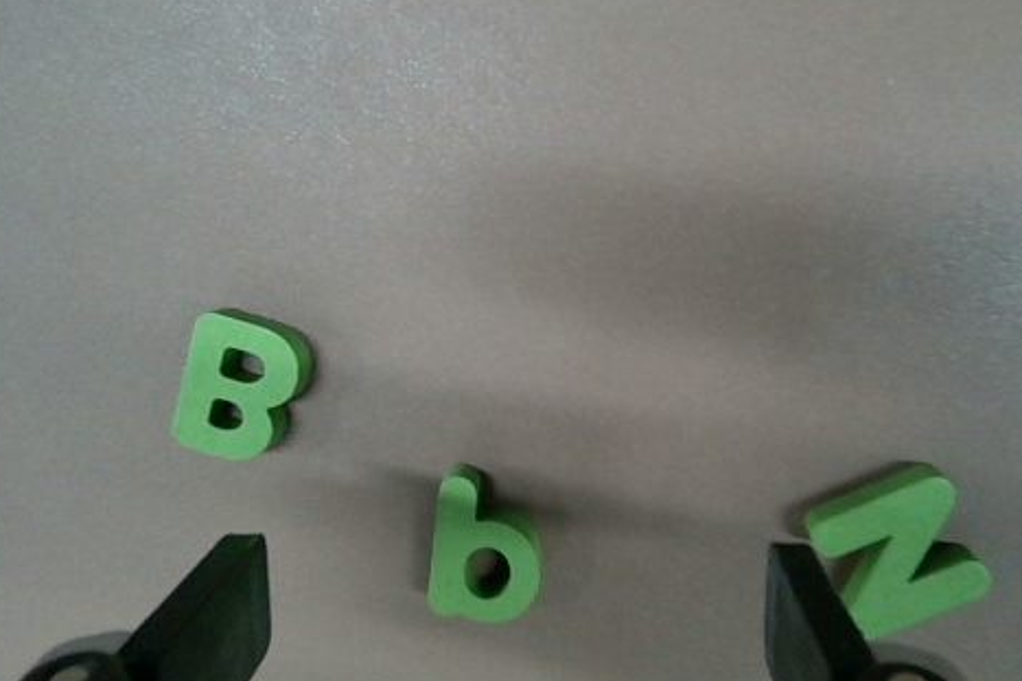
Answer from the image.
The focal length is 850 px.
> gripper aperture needed for the small green letter at (230, 406)?
Approximately 2.5 cm.
> From the camera, how far is the small green letter at (230, 406)?
19.2 cm, roughly.
